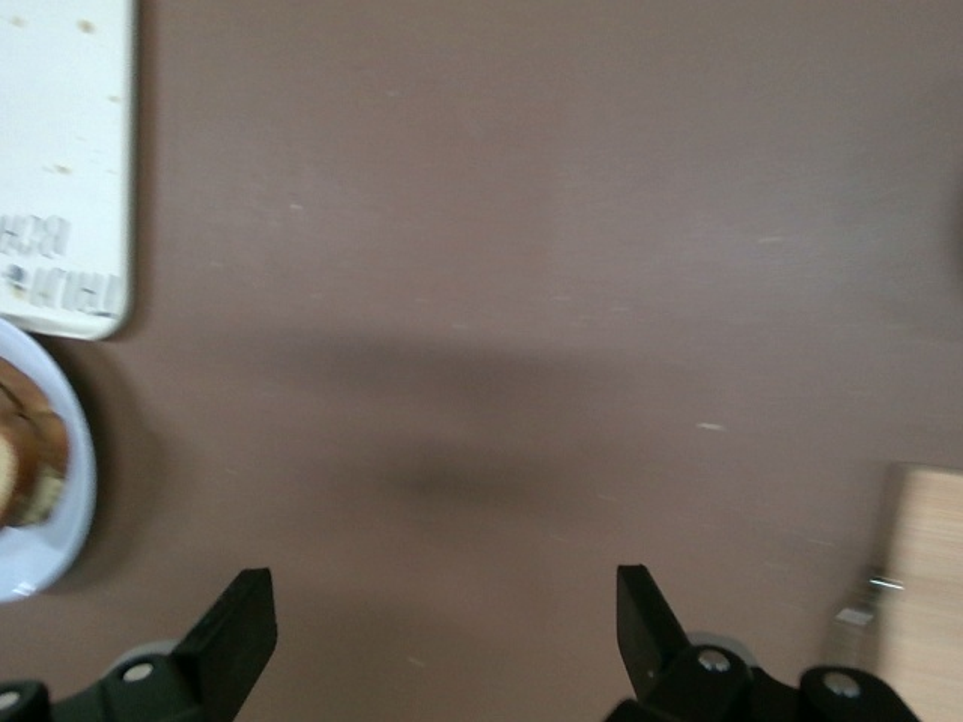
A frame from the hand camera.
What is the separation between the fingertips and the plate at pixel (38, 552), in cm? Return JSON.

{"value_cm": 41.1}

